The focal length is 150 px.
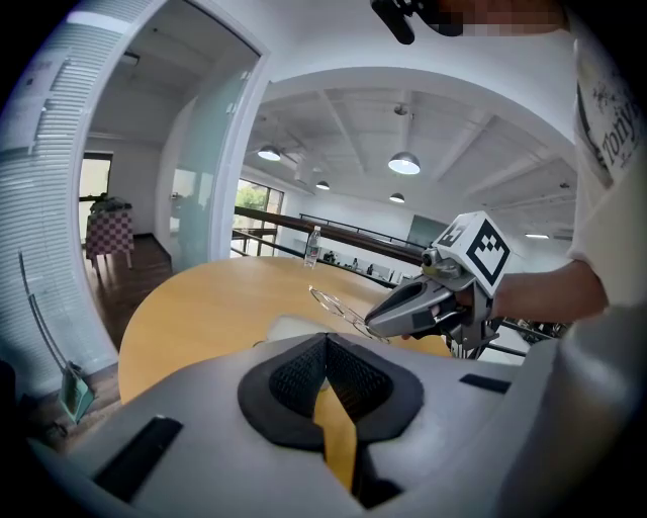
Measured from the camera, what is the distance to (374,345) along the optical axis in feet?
0.264

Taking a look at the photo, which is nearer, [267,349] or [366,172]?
[267,349]

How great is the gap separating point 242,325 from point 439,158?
5.493 meters

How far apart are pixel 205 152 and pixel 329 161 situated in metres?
4.976

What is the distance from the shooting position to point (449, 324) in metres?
0.155

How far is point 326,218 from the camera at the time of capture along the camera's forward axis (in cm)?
625.2

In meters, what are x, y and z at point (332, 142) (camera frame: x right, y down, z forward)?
(0.218, -3.422, 3.846)

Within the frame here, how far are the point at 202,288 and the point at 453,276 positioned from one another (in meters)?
0.612

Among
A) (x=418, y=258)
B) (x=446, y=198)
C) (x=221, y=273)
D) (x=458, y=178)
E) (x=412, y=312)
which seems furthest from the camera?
(x=446, y=198)

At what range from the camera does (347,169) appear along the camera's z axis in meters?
5.373

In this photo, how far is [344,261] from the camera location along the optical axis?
607.3 centimetres

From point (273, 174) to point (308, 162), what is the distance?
145.3 cm

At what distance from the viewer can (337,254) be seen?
614.4 cm

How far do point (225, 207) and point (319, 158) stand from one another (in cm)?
481.1

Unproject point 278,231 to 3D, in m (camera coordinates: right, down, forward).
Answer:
(-1.969, -1.164, 6.296)

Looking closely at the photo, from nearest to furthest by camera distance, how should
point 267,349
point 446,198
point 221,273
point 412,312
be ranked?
point 267,349 < point 412,312 < point 221,273 < point 446,198

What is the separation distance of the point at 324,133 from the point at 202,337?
4.841m

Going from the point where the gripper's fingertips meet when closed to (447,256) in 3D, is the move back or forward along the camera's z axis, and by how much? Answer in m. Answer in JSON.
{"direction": "forward", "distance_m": 0.041}

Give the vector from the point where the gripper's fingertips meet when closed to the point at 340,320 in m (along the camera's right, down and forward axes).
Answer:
(0.041, 0.141, 0.347)

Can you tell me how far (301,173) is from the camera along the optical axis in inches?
150.65

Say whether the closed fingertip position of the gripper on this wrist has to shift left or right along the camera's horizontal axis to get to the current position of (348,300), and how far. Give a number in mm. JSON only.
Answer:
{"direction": "right", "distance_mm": 85}

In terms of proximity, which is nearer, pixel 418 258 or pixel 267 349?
pixel 267 349

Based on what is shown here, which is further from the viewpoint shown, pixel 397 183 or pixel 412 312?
pixel 397 183

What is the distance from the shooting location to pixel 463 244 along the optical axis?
0.403 feet

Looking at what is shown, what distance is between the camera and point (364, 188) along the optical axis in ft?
18.250

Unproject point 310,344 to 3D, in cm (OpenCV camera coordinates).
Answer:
(-0.8, 5.3, 8.5)

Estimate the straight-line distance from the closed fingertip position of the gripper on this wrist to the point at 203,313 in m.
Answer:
0.401
